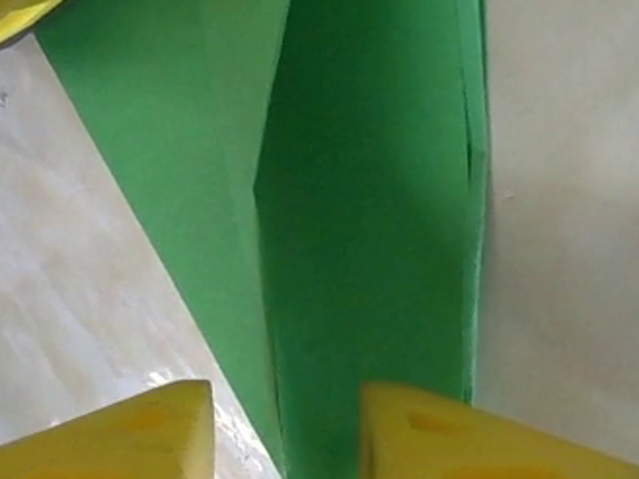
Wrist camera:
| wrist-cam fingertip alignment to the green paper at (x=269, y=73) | 2 mm left, then 36 mm up. |
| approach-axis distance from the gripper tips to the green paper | 23 mm. |
